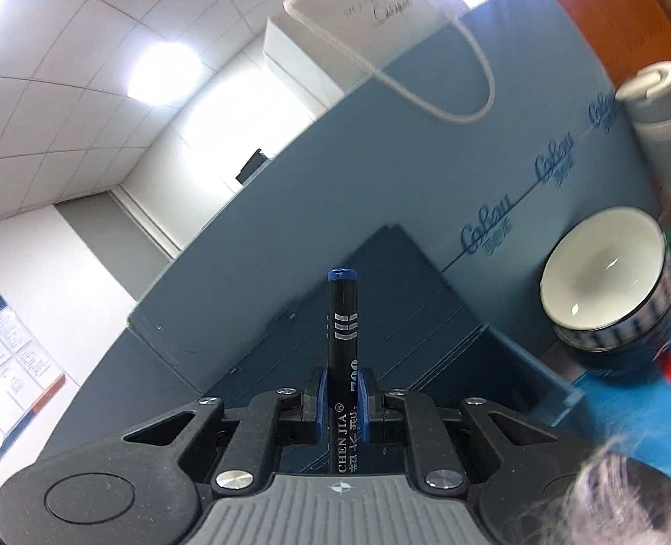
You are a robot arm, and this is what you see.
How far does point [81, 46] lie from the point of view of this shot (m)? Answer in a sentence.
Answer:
I'd estimate 1.42 m.
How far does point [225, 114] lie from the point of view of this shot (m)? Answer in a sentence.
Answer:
I'd estimate 3.52 m.
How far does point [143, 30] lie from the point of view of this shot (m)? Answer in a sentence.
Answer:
I'd estimate 1.81 m.
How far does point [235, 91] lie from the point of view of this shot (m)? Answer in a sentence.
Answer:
I'd estimate 3.44 m.
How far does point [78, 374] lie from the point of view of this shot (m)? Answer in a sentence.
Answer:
I'd estimate 1.93 m.
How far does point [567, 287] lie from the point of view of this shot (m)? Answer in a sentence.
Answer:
I'd estimate 0.23 m.
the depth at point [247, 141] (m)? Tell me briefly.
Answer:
Around 3.58 m.
